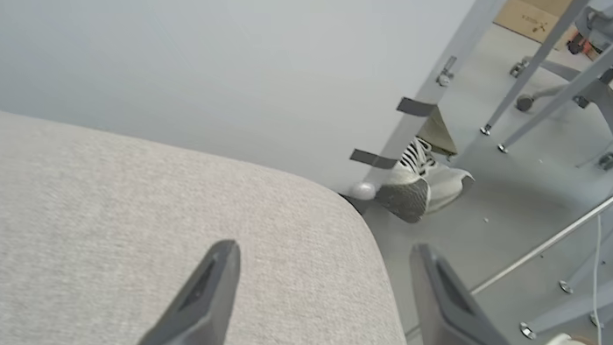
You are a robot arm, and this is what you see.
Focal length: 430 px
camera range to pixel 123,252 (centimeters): 27.1
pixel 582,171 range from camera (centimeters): 160.8
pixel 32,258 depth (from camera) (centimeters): 24.5
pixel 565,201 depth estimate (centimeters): 140.6
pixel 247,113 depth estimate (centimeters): 53.7
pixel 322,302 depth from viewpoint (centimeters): 30.8
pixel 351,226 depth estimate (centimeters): 39.9
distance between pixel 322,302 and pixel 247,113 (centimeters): 29.5
